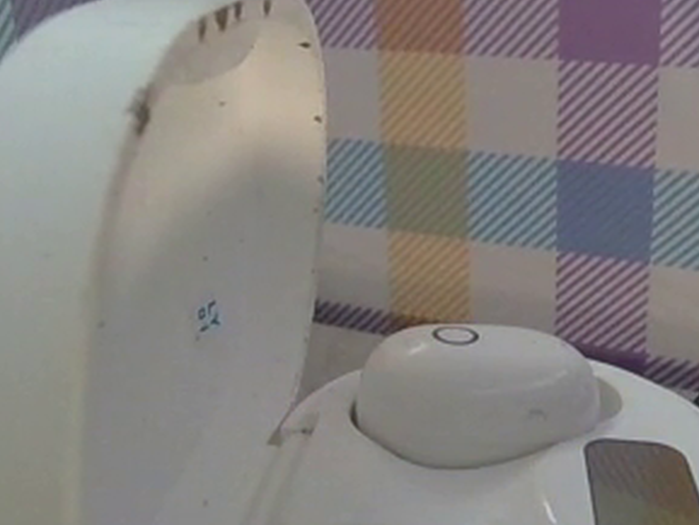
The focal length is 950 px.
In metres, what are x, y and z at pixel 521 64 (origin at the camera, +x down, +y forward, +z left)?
(-0.173, 0.812, -0.150)

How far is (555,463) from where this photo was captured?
7.4cm

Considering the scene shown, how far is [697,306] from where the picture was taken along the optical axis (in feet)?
2.633

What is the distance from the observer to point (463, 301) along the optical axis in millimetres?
927

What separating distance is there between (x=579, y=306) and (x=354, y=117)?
10.97 inches

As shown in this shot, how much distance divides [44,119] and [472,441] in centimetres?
3.8

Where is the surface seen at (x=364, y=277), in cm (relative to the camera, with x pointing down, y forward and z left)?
(1.5, 97.7, -1.7)

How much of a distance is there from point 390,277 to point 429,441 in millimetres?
886

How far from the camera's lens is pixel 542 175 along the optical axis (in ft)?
2.751

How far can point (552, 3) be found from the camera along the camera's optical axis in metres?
0.778

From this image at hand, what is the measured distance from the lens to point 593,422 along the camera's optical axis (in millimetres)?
80

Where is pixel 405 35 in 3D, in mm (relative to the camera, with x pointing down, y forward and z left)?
(-206, 859, -52)

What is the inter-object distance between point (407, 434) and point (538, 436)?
0.011 meters

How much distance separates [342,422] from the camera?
0.266 ft

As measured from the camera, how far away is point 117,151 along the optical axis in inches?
2.28

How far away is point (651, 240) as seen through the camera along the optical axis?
31.72 inches
